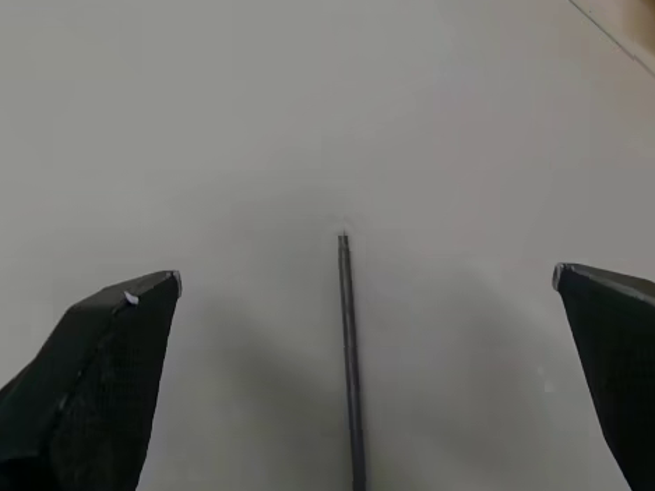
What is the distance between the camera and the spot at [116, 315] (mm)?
74
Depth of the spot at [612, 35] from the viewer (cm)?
22.9
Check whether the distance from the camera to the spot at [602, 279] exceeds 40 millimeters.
yes
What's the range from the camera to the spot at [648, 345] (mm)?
74
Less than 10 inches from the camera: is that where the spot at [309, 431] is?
yes
